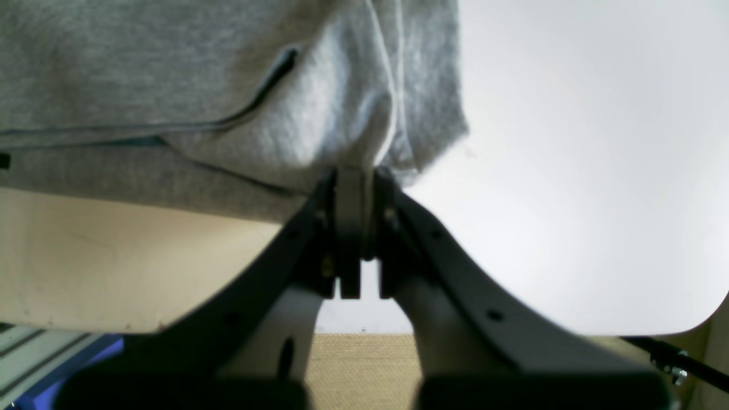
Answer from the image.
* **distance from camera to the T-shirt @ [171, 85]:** 0.124 m
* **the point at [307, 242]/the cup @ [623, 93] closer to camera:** Not in frame
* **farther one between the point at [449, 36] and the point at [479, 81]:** The point at [479, 81]
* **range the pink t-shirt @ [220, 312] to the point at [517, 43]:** Not in this picture
